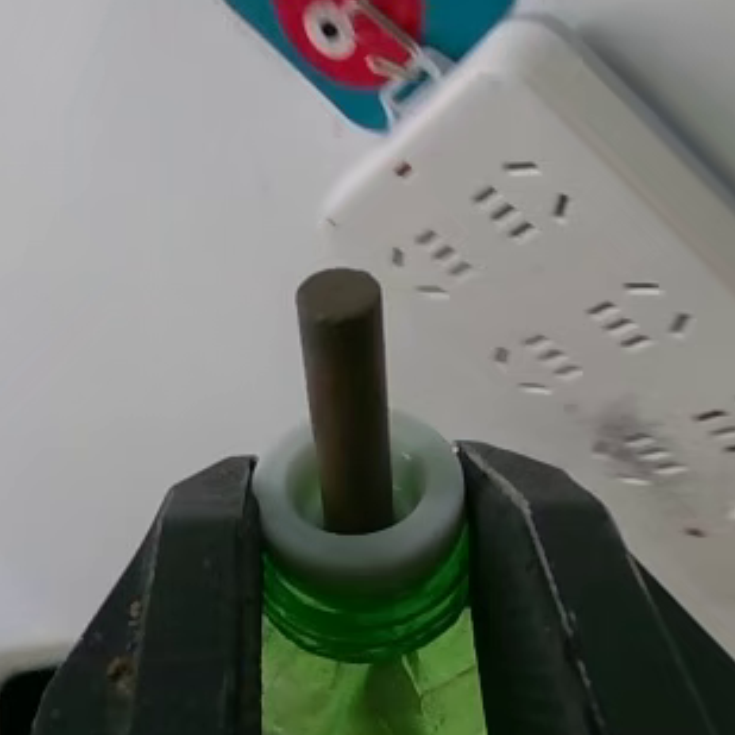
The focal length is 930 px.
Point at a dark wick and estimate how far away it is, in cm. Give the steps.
Pixel: (343, 388)
Endpoints: (335, 270), (366, 530)
Apparent size = sqrt((366 - 335)^2 + (530 - 270)^2) = 262 px
True size ≈ 2.5 cm
Depth = focal length * true size / apparent size = 930 * 2.5 / 262 = 8.9 cm
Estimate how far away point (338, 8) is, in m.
0.228
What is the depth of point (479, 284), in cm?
23.1
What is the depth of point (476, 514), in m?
0.091
